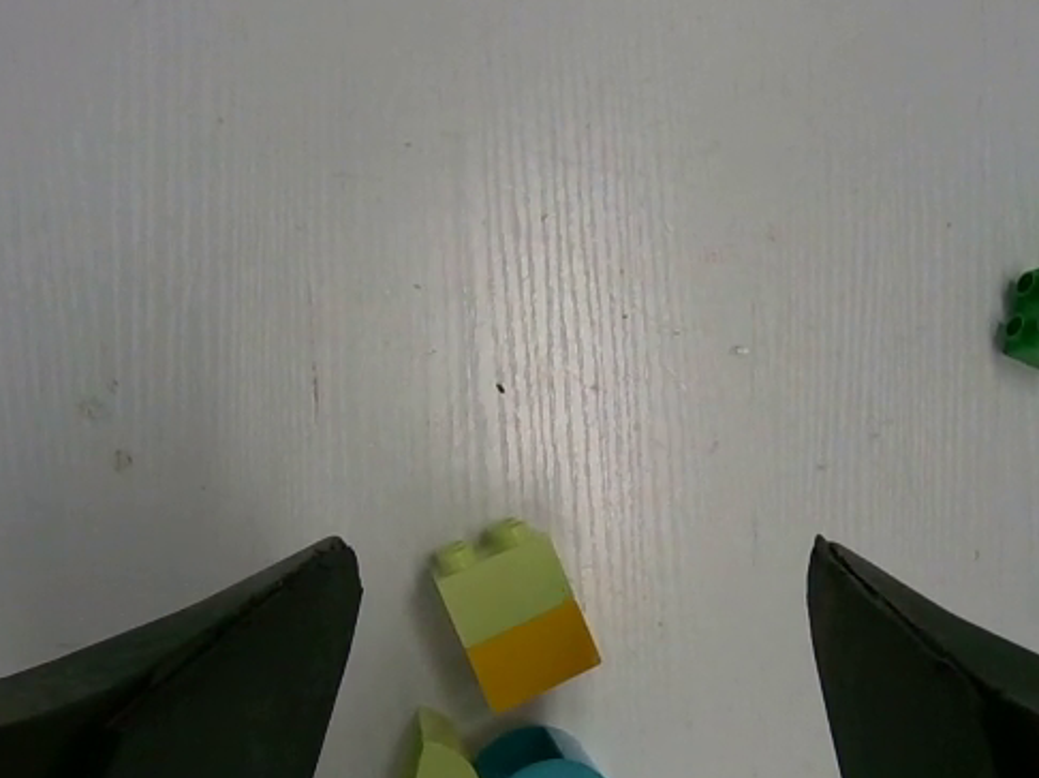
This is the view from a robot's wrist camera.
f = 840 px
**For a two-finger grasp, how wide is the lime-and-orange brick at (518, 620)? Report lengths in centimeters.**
~3.1 centimeters.

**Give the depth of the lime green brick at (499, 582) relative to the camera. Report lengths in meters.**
~0.217 meters.

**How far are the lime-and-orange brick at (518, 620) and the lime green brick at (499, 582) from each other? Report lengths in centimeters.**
~1.1 centimeters.

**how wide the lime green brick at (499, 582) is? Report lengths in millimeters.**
~31 millimeters.

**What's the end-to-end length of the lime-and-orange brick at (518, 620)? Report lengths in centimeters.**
~4.3 centimeters.

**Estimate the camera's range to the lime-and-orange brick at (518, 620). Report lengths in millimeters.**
~218 millimeters.

